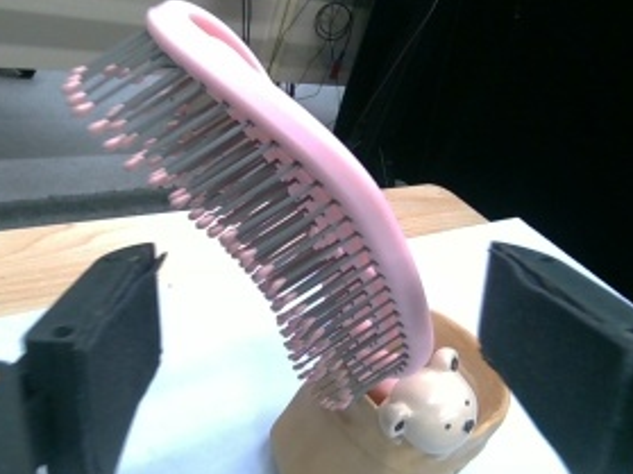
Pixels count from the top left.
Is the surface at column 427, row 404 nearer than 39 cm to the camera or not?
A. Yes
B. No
A. Yes

